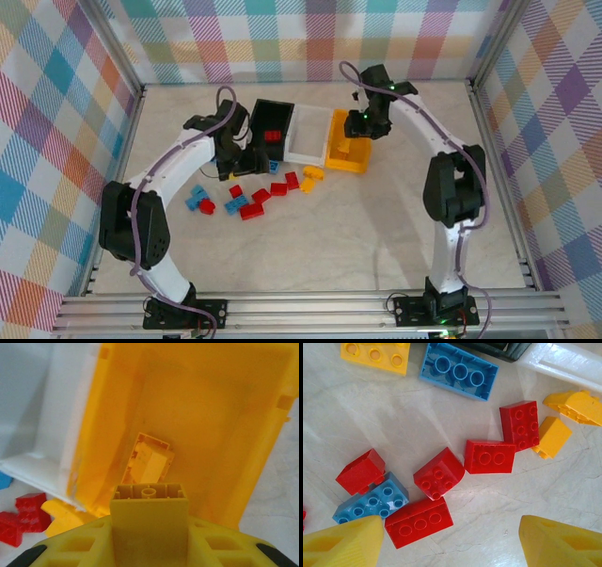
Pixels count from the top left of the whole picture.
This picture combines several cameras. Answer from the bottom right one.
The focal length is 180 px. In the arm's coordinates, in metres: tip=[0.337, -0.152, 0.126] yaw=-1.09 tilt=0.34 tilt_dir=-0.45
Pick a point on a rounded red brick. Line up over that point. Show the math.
Rounded red brick: pixel (438, 473)
Spot straight below the gripper: (424, 468)
Gap right in the picture ≈ 0.012 m
Gap up in the picture ≈ -0.004 m
Picture right, in the arm's axes = (cos(yaw), sin(yaw)) = (cos(-1.09), sin(-1.09)) = (0.462, -0.887)
Picture up, in the arm's axes = (-sin(yaw), cos(yaw)) = (0.887, 0.462)
Move = gap right × picture right + gap up × picture up = 0.012 × (0.462, -0.887) + (-0.004) × (0.887, 0.462) = (0.002, -0.012) m
Target = tip + move = (0.337, -0.152) + (0.002, -0.012) = (0.339, -0.164) m
Distance to move = √(0.002² + (-0.012)²) = 0.012 m
Lined up to begin with (within 0.02 m)? 0.012 < 0.02, so yes
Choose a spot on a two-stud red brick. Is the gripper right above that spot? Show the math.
Two-stud red brick: pixel (489, 456)
Spot straight below the gripper: (424, 468)
Gap right in the picture ≈ 0.064 m
Gap up in the picture ≈ 0.010 m
Picture right, in the arm's axes = (cos(yaw), sin(yaw)) = (cos(-1.09), sin(-1.09)) = (0.462, -0.887)
Picture up, in the arm's axes = (-sin(yaw), cos(yaw)) = (0.887, 0.462)
Move = gap right × picture right + gap up × picture up = 0.064 × (0.462, -0.887) + 0.010 × (0.887, 0.462) = (0.038, -0.052) m
Target = tip + move = (0.337, -0.152) + (0.038, -0.052) = (0.375, -0.204) m
Distance to move = √(0.038² + (-0.052)²) = 0.064 m
Lined up (within 0.02 m)? 0.064 ≥ 0.02, so no
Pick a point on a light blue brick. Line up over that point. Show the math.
Light blue brick: pixel (373, 504)
Spot straight below the gripper: (424, 468)
Gap right in the picture ≈ -0.049 m
Gap up in the picture ≈ -0.027 m
Picture right, in the arm's axes = (cos(yaw), sin(yaw)) = (cos(-1.09), sin(-1.09)) = (0.462, -0.887)
Picture up, in the arm's axes = (-sin(yaw), cos(yaw)) = (0.887, 0.462)
Move = gap right × picture right + gap up × picture up = -0.049 × (0.462, -0.887) + (-0.027) × (0.887, 0.462) = (-0.047, 0.031) m
Target = tip + move = (0.337, -0.152) + (-0.047, 0.031) = (0.290, -0.121) m
Distance to move = √((-0.047)² + 0.031²) = 0.056 m
Lined up to begin with (within 0.02 m)? 0.056 ≥ 0.02, so no
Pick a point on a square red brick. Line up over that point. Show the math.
Square red brick: pixel (519, 424)
Spot straight below the gripper: (424, 468)
Gap right in the picture ≈ 0.097 m
Gap up in the picture ≈ 0.041 m
Picture right, in the arm's axes = (cos(yaw), sin(yaw)) = (cos(-1.09), sin(-1.09)) = (0.462, -0.887)
Picture up, in the arm's axes = (-sin(yaw), cos(yaw)) = (0.887, 0.462)
Move = gap right × picture right + gap up × picture up = 0.097 × (0.462, -0.887) + 0.041 × (0.887, 0.462) = (0.081, -0.067) m
Target = tip + move = (0.337, -0.152) + (0.081, -0.067) = (0.418, -0.219) m
Distance to move = √(0.081² + (-0.067)²) = 0.105 m
Lined up to begin with (within 0.02 m)? 0.105 ≥ 0.02, so no
